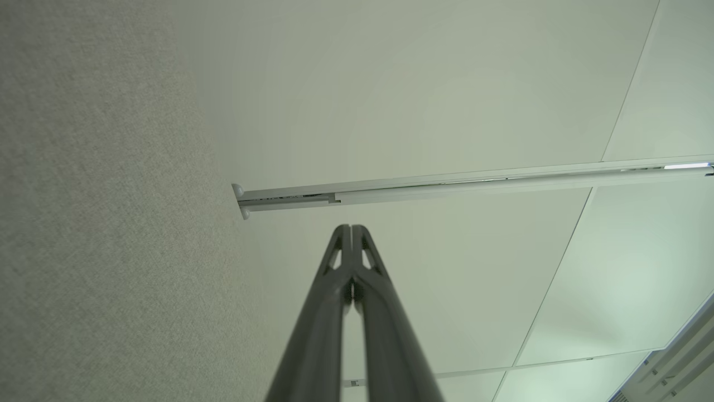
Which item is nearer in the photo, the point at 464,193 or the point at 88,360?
the point at 88,360

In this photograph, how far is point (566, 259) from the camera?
928mm

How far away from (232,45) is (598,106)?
891mm

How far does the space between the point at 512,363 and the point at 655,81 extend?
1.183 metres

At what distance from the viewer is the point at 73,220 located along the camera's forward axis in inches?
5.78

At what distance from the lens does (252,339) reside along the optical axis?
0.388 metres

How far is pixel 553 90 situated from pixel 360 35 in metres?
0.485

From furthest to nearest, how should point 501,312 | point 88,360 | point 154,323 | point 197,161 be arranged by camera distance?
point 501,312, point 197,161, point 154,323, point 88,360

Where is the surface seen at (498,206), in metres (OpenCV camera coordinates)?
(0.422, -0.015, 0.832)

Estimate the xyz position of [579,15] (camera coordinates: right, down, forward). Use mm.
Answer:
(476, -425, 570)

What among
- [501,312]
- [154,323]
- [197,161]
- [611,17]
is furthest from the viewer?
[501,312]

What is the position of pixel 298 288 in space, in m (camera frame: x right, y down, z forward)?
(-0.212, 0.271, 0.952)

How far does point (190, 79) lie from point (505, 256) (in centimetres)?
97.2

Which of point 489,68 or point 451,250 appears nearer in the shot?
point 489,68

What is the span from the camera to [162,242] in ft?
0.716

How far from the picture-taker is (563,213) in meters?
0.833

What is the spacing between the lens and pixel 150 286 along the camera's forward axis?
0.199 meters

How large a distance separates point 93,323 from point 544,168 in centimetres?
92.1

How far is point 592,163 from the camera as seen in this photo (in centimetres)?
74.8

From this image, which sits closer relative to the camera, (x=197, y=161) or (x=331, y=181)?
(x=197, y=161)

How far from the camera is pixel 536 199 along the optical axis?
0.806 metres

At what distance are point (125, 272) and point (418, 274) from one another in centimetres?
88.6

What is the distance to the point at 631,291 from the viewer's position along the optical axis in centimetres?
102.4
